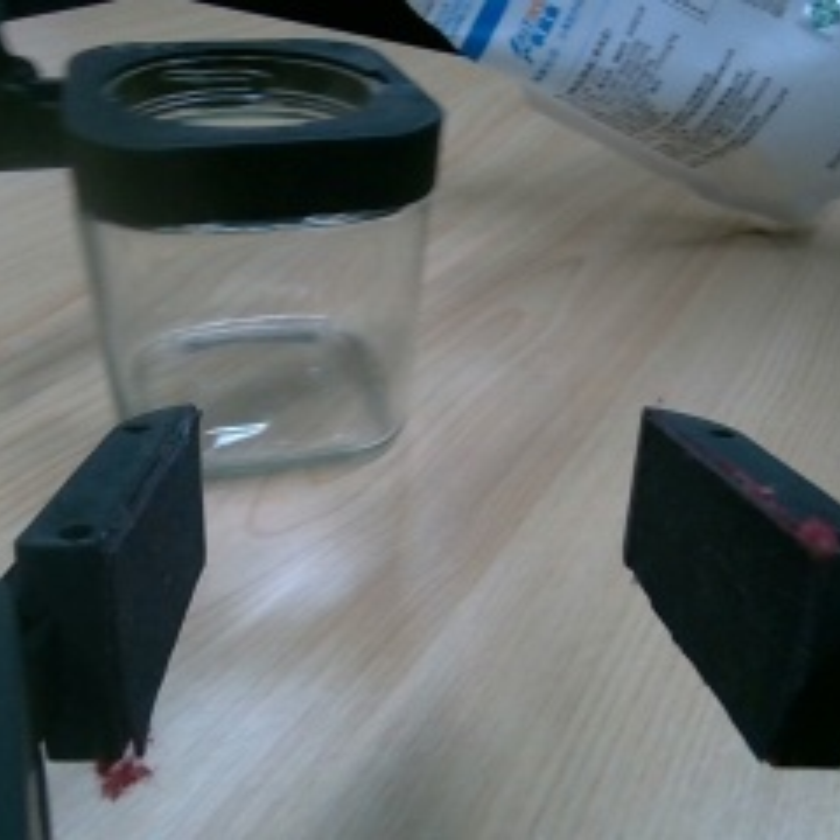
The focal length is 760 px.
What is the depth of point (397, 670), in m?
0.14
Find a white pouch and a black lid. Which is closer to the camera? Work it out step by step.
White pouch: at (747, 96), depth: about 24.7 cm
Black lid: at (222, 131), depth: about 13.4 cm
Depths: 13.4 < 24.7
Closer to the camera: black lid
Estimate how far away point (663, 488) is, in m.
0.09
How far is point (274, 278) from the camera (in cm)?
15.5
